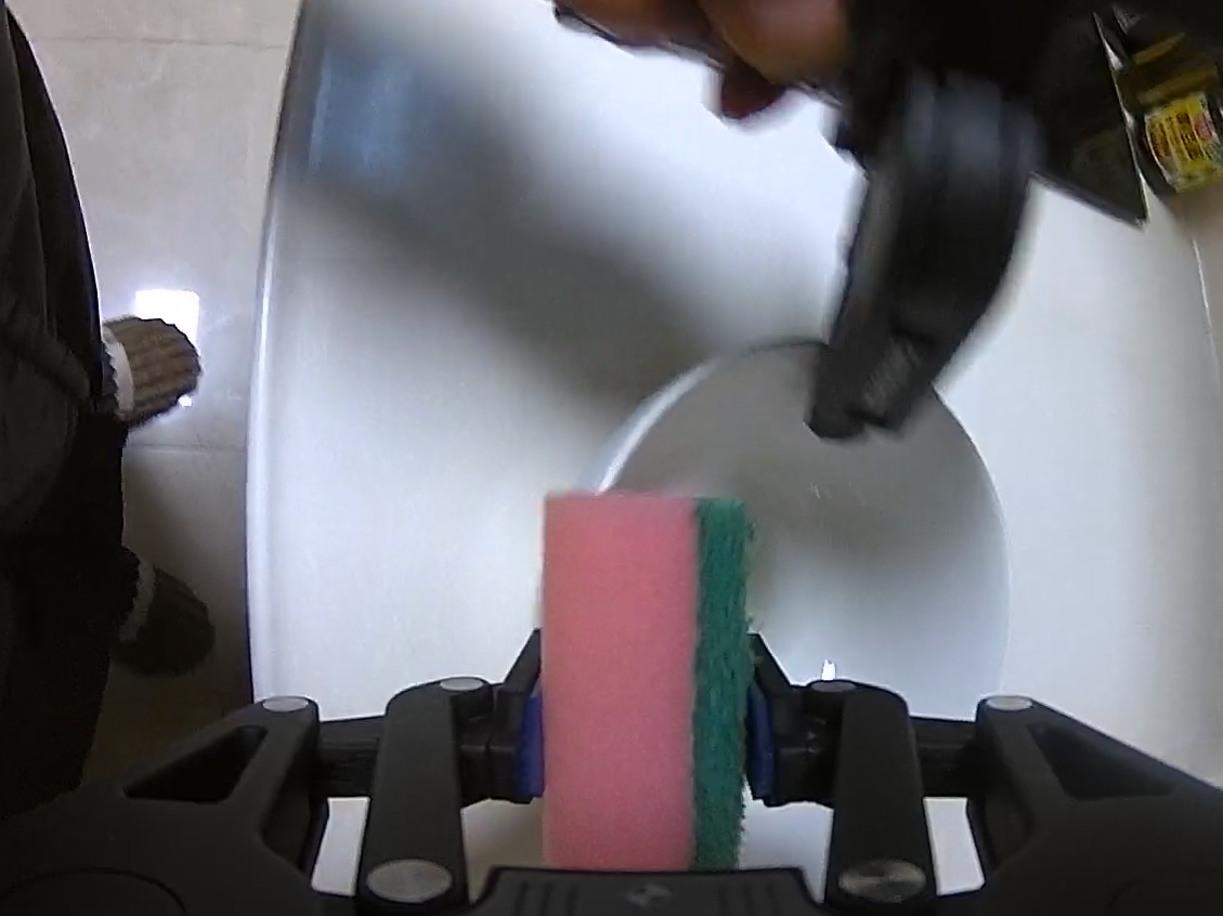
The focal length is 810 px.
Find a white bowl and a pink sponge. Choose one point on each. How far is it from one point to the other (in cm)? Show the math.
White bowl: at (882, 534), depth ≈ 26.1 cm
Pink sponge: at (616, 554), depth ≈ 11.5 cm
Difference across the image ≈ 8.4 cm
Depth difference = 26.1 - 11.5 = 14.6 cm
Distance = sqrt(difference across the image^2 + depth difference^2) = sqrt(8.4^2 + 14.6^2) = 16.8 cm
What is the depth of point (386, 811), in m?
0.068
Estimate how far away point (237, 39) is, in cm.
101.9
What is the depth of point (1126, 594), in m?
0.389
